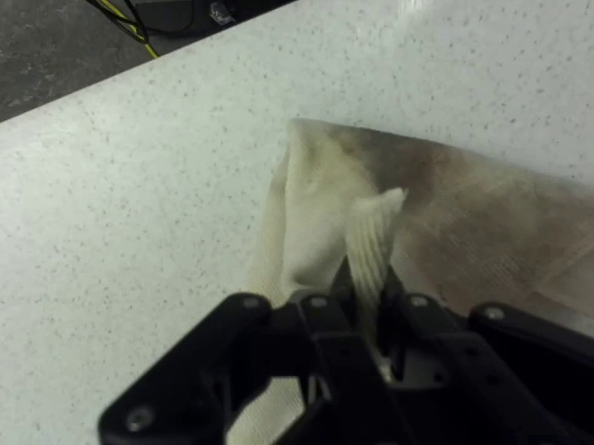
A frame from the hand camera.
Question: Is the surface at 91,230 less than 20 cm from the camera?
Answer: No

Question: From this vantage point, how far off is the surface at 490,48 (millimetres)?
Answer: 238 mm

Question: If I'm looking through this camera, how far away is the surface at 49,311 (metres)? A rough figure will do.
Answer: 0.27 m

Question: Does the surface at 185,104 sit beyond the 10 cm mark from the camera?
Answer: Yes

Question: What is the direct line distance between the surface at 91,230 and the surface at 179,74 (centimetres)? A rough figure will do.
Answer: 10 cm

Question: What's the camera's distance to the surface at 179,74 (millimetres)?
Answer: 249 mm

